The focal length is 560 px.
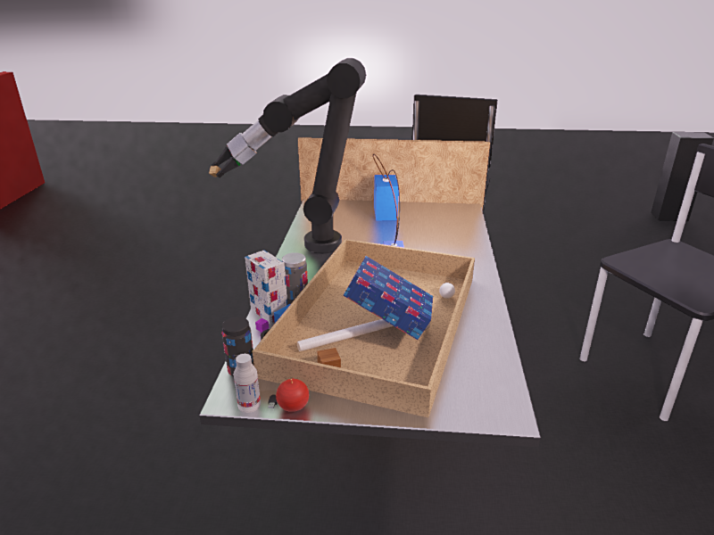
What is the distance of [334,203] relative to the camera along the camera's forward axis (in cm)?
176.4

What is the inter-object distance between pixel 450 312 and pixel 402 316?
0.255 meters

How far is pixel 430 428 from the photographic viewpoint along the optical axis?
112.7 centimetres

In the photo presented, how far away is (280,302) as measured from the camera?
4.766 ft

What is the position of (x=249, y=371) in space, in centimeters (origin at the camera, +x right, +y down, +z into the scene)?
(-21.8, 21.1, 113.1)

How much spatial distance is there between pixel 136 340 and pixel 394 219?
1.273 metres

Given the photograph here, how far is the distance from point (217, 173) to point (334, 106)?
0.454 meters

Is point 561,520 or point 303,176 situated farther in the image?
point 303,176

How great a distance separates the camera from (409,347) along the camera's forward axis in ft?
4.461

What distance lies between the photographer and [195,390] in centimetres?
214.9

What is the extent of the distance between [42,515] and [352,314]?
3.701 ft

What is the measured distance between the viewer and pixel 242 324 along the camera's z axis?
1227mm

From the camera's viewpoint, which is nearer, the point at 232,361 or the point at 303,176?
the point at 232,361

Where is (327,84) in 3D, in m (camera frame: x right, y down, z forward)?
(-0.081, -0.510, 1.554)

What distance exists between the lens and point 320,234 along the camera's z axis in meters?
1.802

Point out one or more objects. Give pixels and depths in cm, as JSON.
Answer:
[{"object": "box", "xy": [391, 298], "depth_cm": 127.7}, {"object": "bottle", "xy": [246, 384], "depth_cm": 113.4}, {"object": "jar", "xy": [294, 274], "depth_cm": 151.2}]

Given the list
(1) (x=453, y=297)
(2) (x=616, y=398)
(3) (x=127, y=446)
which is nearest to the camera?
(1) (x=453, y=297)

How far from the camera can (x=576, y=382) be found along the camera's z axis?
2.181 metres
